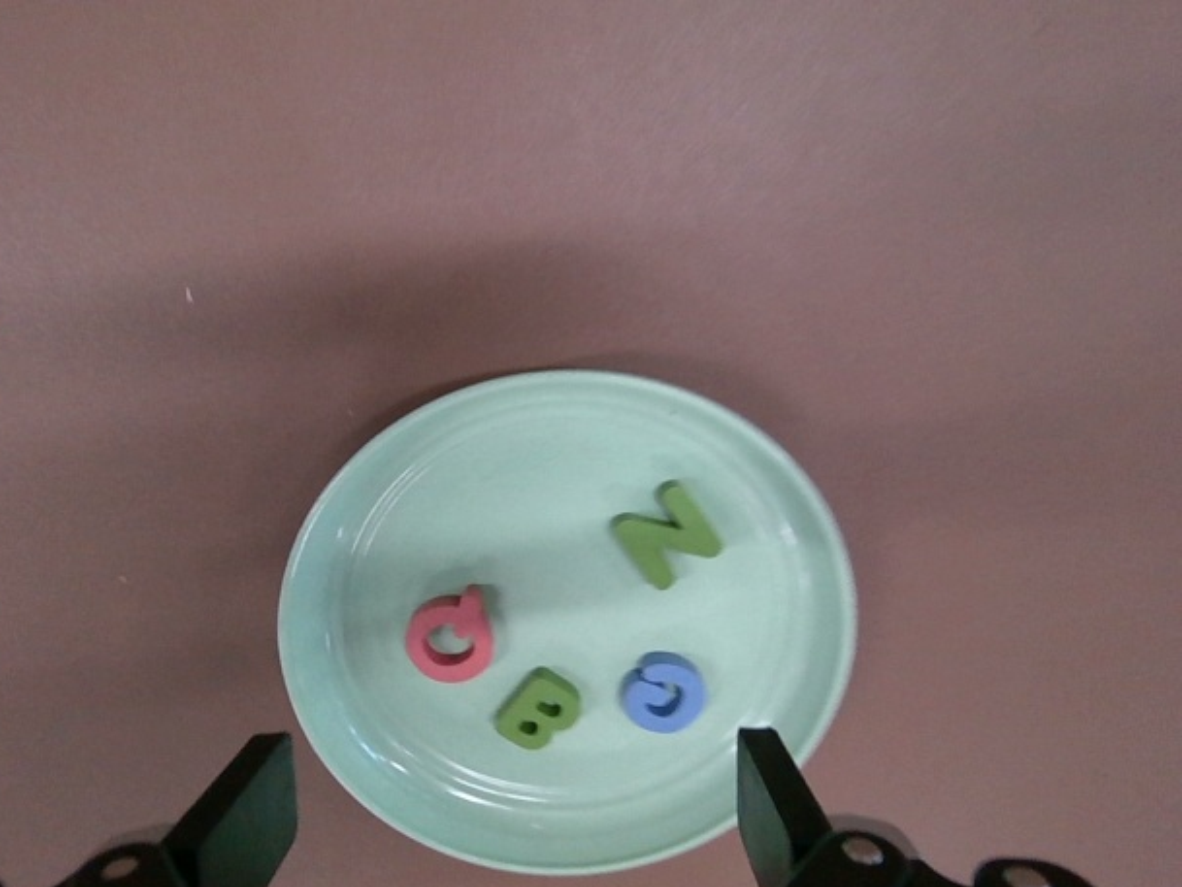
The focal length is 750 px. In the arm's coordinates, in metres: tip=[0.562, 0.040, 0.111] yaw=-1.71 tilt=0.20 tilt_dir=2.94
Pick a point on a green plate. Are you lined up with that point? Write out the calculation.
Green plate: at (493, 490)
Going straight down, the gripper lands at: (534, 539)
Offset right in the picture ≈ -0.013 m
Offset up in the picture ≈ 0.019 m
Picture right, in the arm's axes = (cos(yaw), sin(yaw)) = (cos(-1.71), sin(-1.71)) = (-0.139, -0.990)
Picture up, in the arm's axes = (-sin(yaw), cos(yaw)) = (0.990, -0.139)
Move = offset right × picture right + offset up × picture up = -0.013 × (-0.139, -0.990) + 0.019 × (0.990, -0.139) = (0.021, 0.010) m
Target = tip + move = (0.562, 0.040) + (0.021, 0.010) = (0.583, 0.050) m
Distance to move = √(0.021² + 0.010²) = 0.023 m
Lined up (within 0.02 m)? 0.023 ≥ 0.02, so no
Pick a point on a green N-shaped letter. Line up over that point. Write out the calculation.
Green N-shaped letter: at (688, 532)
Going straight down, the gripper lands at: (534, 539)
Offset right in the picture ≈ 0.054 m
Offset up in the picture ≈ 0.004 m
Picture right, in the arm's axes = (cos(yaw), sin(yaw)) = (cos(-1.71), sin(-1.71)) = (-0.139, -0.990)
Picture up, in the arm's axes = (-sin(yaw), cos(yaw)) = (0.990, -0.139)
Move = offset right × picture right + offset up × picture up = 0.054 × (-0.139, -0.990) + 0.004 × (0.990, -0.139) = (-0.004, -0.054) m
Target = tip + move = (0.562, 0.040) + (-0.004, -0.054) = (0.558, -0.014) m
Distance to move = √((-0.004)² + (-0.054)²) = 0.054 m
Lined up to begin with (within 0.02 m)? 0.054 ≥ 0.02, so no
